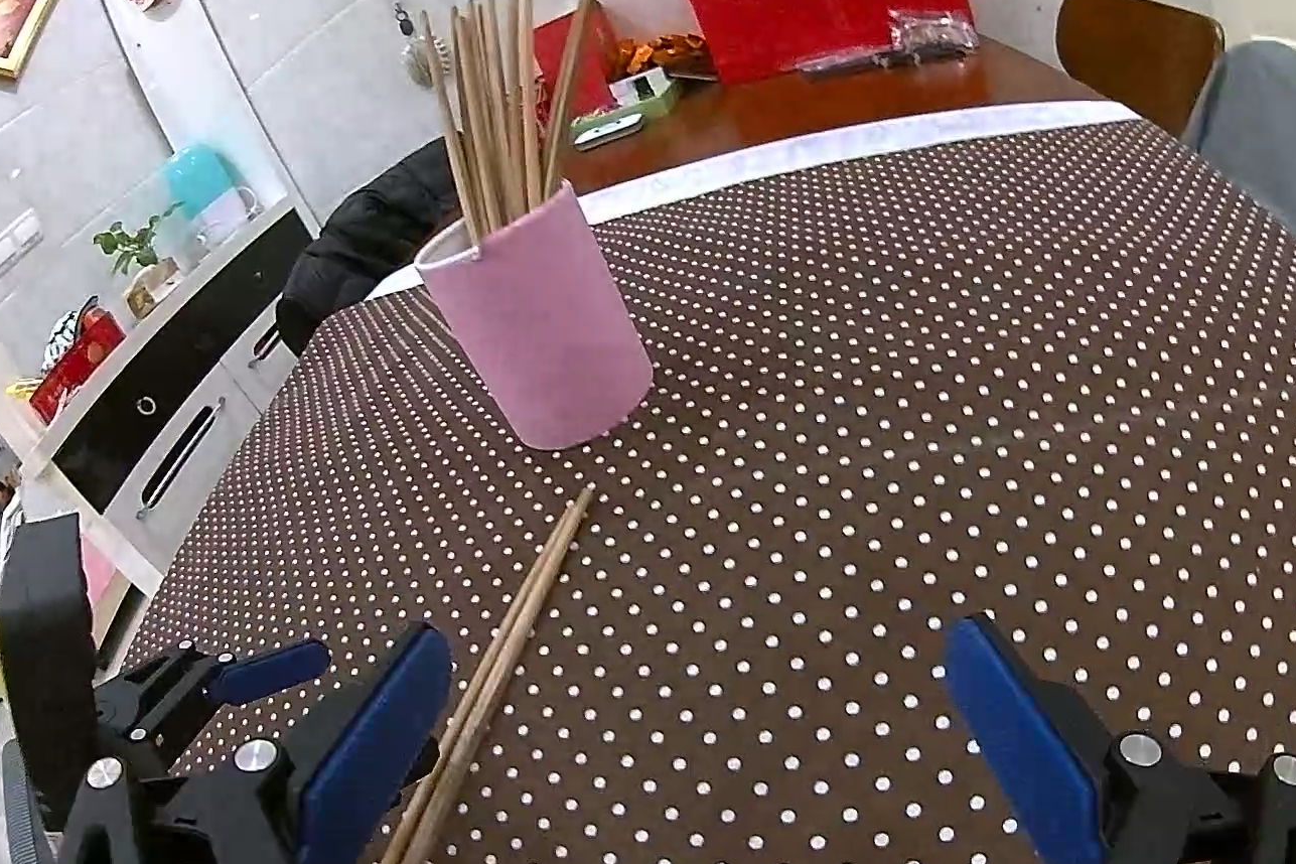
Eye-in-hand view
Query: With col = 1 - int(2 * x / width), which index would the handle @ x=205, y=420 get, column 1 or column 0?
Result: column 1
Query: Turned a quarter turn clockwise, would the pink cup sit above the handle in the picture?
Result: no
Query: Should the photographer's focus distance for the handle be set nearer or farther compared with that for the pink cup?
Result: farther
